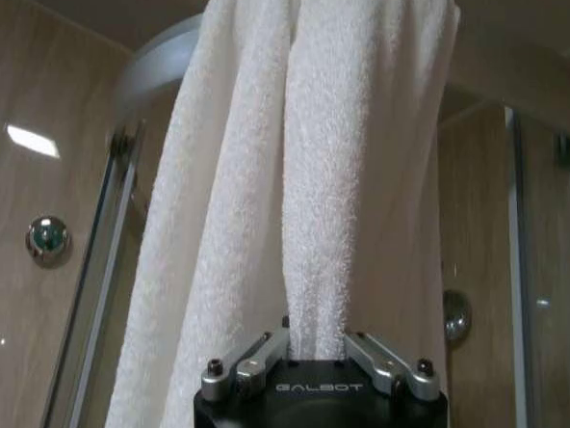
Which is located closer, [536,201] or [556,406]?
[556,406]

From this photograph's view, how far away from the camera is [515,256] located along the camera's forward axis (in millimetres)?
335

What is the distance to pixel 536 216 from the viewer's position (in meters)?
0.337

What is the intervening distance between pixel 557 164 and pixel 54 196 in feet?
3.303

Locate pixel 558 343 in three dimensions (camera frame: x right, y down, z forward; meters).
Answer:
(0.277, 0.098, 0.306)

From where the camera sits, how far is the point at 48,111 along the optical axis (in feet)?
2.765

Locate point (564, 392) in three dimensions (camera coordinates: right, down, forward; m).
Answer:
(0.273, 0.131, 0.295)

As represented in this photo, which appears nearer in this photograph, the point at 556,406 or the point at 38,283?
the point at 556,406

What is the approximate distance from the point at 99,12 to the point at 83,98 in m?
0.179

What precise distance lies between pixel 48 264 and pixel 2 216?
0.424 feet

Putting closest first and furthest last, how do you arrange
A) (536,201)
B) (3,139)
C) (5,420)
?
(536,201) → (5,420) → (3,139)

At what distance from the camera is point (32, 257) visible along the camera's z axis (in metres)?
0.772

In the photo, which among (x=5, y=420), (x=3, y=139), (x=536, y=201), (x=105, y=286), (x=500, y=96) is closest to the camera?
(x=500, y=96)

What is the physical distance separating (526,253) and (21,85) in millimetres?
1101

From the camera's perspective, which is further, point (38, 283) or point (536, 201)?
point (38, 283)

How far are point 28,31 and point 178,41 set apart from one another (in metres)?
0.783

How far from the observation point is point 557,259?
1.054 ft

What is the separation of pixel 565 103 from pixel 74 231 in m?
0.970

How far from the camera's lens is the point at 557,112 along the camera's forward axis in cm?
30.7

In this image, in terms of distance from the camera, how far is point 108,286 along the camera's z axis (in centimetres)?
44.2

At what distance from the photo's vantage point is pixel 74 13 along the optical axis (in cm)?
87.9

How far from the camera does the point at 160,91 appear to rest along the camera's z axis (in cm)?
38.0

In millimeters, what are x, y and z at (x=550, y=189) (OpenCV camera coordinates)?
(292, -20, 336)
